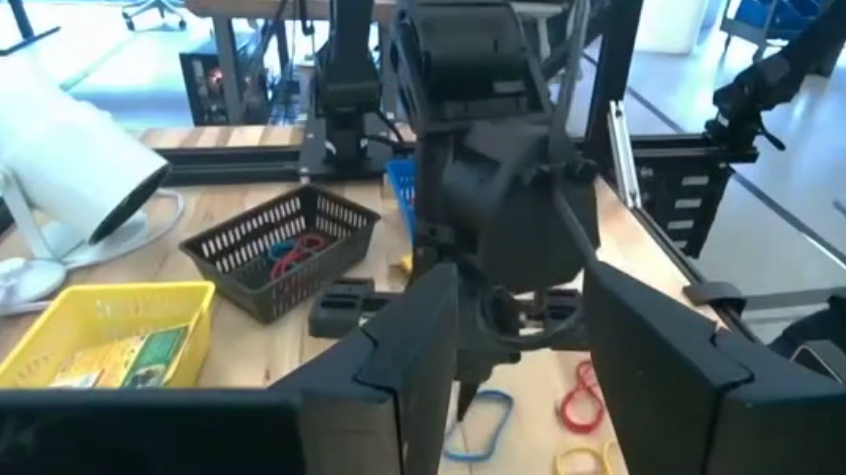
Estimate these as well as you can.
Query: Compute the left/right, up/down and forward/back components of the move to the yellow tray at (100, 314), in the hand frame. Report lengths in centimetres. Roughly is fine. Reply in plain English.
Result: 32 cm to the left, 17 cm down and 25 cm forward to reach the yellow tray.
